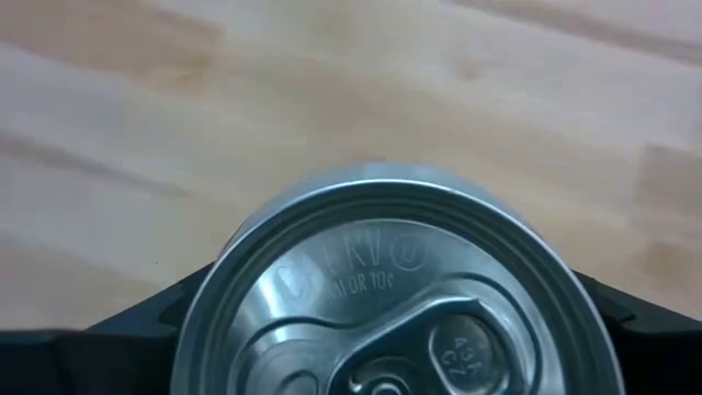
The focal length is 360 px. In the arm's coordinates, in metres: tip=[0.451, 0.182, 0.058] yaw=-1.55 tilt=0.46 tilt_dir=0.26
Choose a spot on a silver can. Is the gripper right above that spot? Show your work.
Silver can: pixel (386, 290)
Where the gripper would land: (383, 256)
Offset right in the image: about 0.002 m
Offset up in the image: about -0.002 m
Image right, in the arm's axes = (cos(yaw), sin(yaw)) = (cos(-1.55), sin(-1.55)) = (0.021, -1.000)
Image up, in the arm's axes = (-sin(yaw), cos(yaw)) = (1.000, 0.021)
Move = offset right * image right + offset up * image up = 0.002 * (0.021, -1.000) + (-0.002) * (1.000, 0.021) = (-0.002, -0.002) m
Target = tip + move = (0.451, 0.182) + (-0.002, -0.002) = (0.449, 0.180) m
Distance to move = sqrt((-0.002)^2 + (-0.002)^2) = 0.003 m
Lined up (within 0.02 m)? 0.003 < 0.02, so yes
